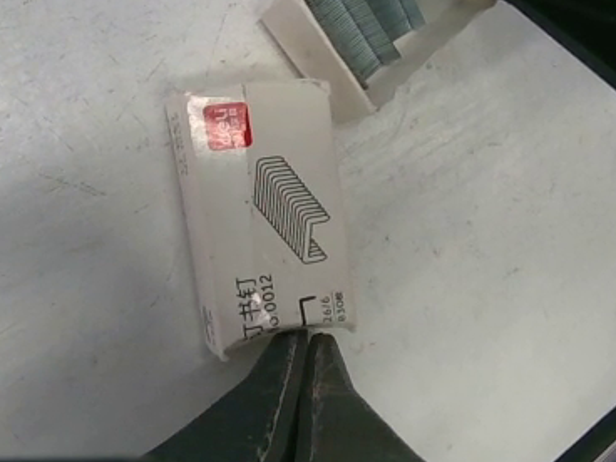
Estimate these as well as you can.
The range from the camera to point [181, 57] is 139 millimetres.
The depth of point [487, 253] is 176 millimetres.
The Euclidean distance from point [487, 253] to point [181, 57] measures 93 millimetres.
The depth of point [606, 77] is 123 millimetres.
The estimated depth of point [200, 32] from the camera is 140 millimetres.
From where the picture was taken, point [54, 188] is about 129 millimetres away.
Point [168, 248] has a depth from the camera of 139 millimetres.
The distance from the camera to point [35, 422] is 128 millimetres.
